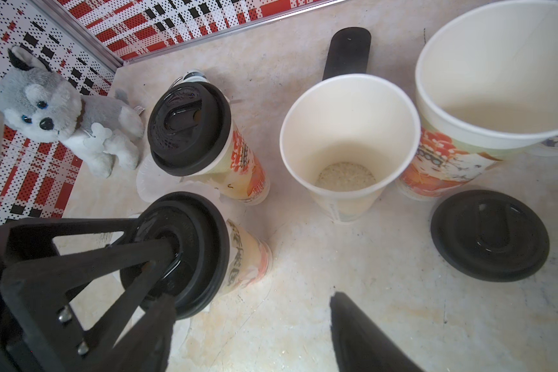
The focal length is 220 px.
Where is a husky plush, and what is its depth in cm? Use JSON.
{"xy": [95, 124], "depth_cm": 42.2}
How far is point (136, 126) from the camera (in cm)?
49.9
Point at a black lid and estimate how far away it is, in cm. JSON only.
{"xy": [487, 232], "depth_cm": 22.5}
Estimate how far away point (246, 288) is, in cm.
31.5
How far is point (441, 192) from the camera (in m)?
0.226
